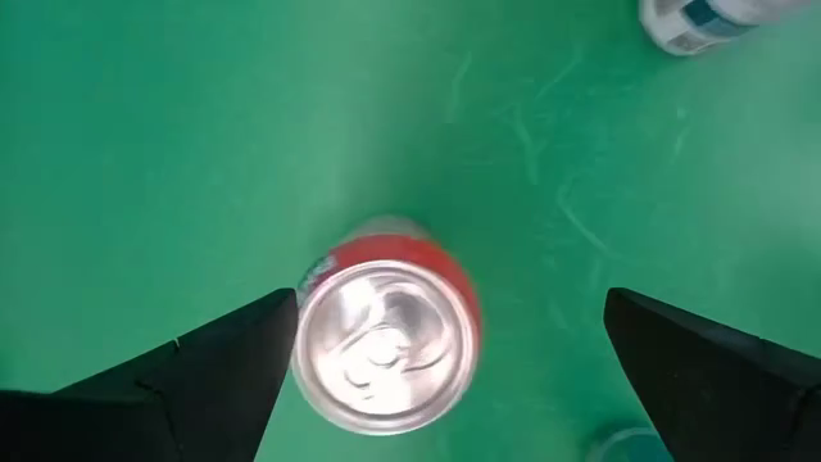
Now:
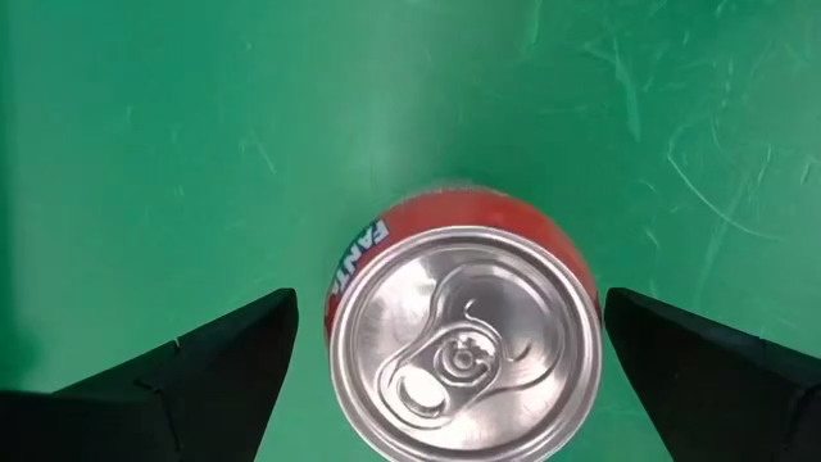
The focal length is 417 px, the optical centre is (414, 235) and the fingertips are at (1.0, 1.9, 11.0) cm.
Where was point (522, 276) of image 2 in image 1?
[427, 295]
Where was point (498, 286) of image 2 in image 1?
[410, 300]
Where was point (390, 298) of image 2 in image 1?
[336, 308]
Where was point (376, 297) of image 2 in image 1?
[325, 308]
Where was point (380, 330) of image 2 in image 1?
[327, 331]
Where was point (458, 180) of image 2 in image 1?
[396, 216]
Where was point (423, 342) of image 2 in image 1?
[357, 339]
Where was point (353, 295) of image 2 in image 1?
[308, 307]
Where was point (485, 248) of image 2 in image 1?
[404, 275]
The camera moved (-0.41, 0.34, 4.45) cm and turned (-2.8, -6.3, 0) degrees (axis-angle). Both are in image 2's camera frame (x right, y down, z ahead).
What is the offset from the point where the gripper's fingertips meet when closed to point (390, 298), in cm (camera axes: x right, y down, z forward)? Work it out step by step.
In image 1: (336, 308)
Lens distortion: small, but there's too little parallax to triangulate reliably
Depth by eye ≈ 10.6 cm
Right of the camera = (x − centre x) × depth / focal length = (390 − 414) × 10.6 / 417 = -0.6 cm
Down from the camera = (y − centre y) × depth / focal length = (298 − 235) × 10.6 / 417 = 1.6 cm
Offset = (right, down, depth) − fingertips = (-0.6, 1.6, 10.6) − (1.0, 1.9, 11.0) = (-1.6, -0.3, -0.4) cm
Is that point where the fingertips would close? yes
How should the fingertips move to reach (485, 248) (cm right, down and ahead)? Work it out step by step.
In image 1: (404, 275)
Lens distortion: small
With the camera's turn undone = (404, 275) rotated by (2.8, 6.3, 0) degrees = (450, 255)
Shift in x = 450 − 485 = -35 px
Pixels from centre = 450 − 414 = 36 px
Depth = (focal length × move right − pixels from centre × move ahead) / shift = (417 × (-0.41) − 36 × 4.45) / (-35) = (-170.97 − 160.2) / (-35) = -331.17 / (-35) = 9.5 cm
Right of the camera = (x − centre x) × depth / focal length = (485 − 414) × 9.5 / 417 = 1.6 cm
Down from the camera = (y − centre y) × depth / focal length = (248 − 235) × 9.5 / 417 = 0.3 cm
Offset = (right, down, depth) − fingertips = (1.6, 0.3, 9.5) − (1.0, 1.9, 11.0) = (0.6, -1.6, -1.5) cm
Is that point where the fingertips would close? no
